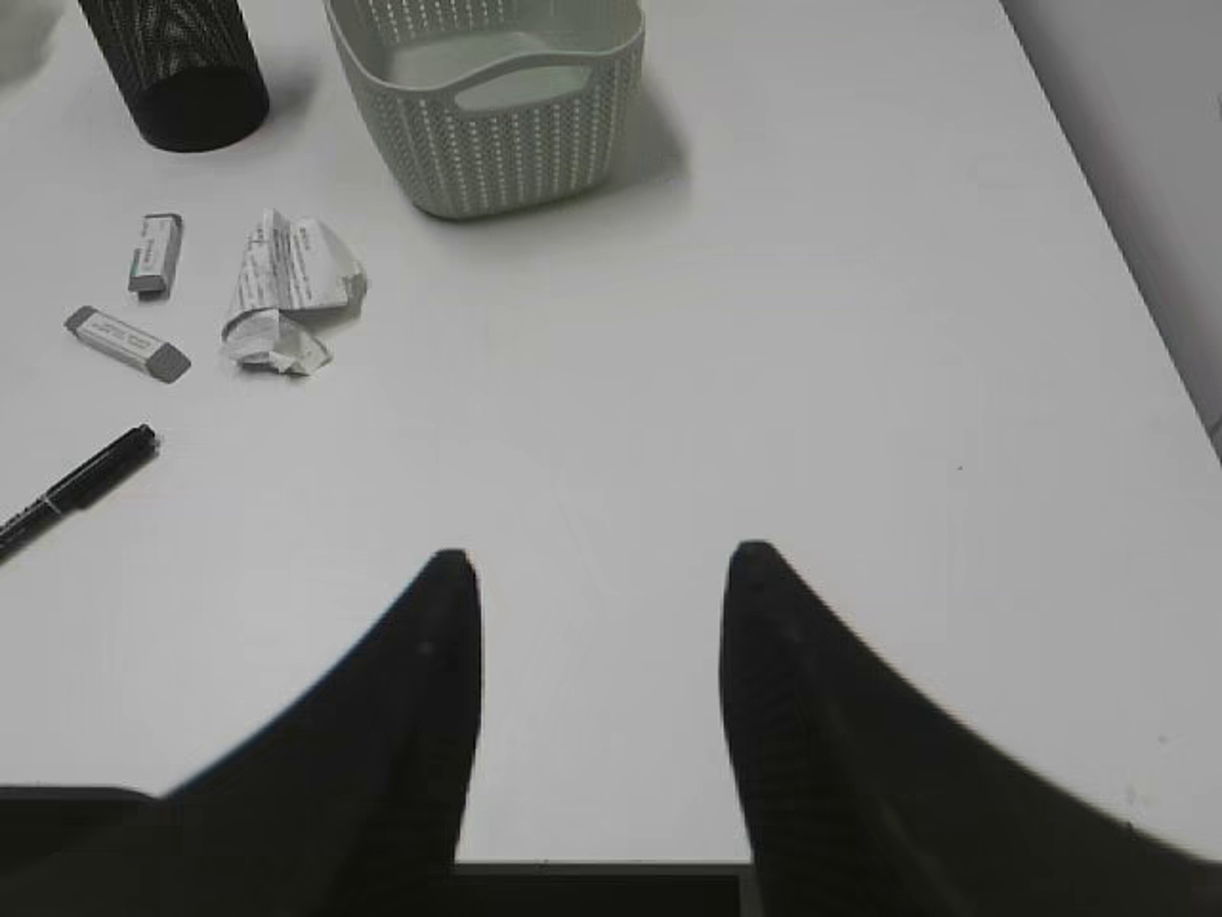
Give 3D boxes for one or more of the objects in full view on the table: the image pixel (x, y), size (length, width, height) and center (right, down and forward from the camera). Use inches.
crumpled white paper: [300, 268], [3.0, 1.7, 1.5], [-5.8, -3.1, 17.5] in

